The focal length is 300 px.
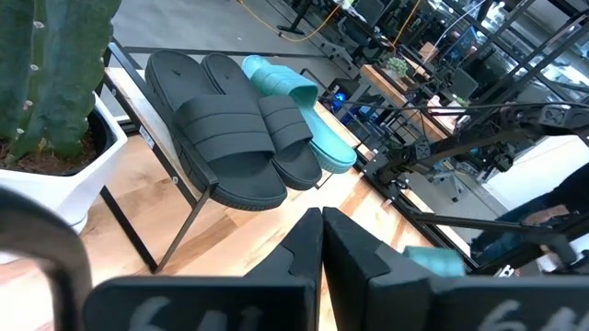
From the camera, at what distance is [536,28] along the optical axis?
12.069 ft

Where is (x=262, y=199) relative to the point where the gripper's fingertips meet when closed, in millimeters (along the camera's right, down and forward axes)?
(-43, 11, 179)

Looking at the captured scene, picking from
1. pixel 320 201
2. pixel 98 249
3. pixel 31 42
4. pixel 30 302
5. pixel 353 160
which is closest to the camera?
pixel 31 42

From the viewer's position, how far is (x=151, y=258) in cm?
37.0

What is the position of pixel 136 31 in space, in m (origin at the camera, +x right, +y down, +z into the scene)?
(-1.216, -1.044, 2.246)

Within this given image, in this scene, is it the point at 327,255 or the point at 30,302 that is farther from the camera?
the point at 30,302

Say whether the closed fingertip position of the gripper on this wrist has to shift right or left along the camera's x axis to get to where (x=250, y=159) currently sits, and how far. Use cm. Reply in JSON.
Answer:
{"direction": "left", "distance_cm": 5.9}

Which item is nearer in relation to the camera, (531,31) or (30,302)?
(30,302)

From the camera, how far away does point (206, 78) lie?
38.4cm

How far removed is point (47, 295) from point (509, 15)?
475.4 centimetres

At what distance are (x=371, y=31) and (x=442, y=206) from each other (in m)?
2.441

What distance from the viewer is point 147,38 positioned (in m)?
2.271

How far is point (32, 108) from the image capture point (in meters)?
0.222

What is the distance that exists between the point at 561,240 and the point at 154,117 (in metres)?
0.814

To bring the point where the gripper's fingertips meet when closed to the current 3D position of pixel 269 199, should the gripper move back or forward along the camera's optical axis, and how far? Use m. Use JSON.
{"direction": "forward", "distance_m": 0.185}

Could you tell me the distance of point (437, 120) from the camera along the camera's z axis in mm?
2071

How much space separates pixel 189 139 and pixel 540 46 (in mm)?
4898

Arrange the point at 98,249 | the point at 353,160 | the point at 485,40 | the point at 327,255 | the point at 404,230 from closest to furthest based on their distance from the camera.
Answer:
the point at 327,255 → the point at 98,249 → the point at 353,160 → the point at 404,230 → the point at 485,40

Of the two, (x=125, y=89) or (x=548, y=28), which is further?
(x=548, y=28)

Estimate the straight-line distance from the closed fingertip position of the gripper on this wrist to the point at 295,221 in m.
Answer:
0.472

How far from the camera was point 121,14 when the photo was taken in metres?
2.284

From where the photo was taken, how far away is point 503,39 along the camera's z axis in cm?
364.7

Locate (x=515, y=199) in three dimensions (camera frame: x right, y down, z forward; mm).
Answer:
(2800, 400, 3764)

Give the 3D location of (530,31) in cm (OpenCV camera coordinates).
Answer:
(294.2, -172.4, 370.4)

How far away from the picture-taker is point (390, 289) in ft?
0.161

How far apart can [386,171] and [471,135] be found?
9.18 inches

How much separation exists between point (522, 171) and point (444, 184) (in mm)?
1057
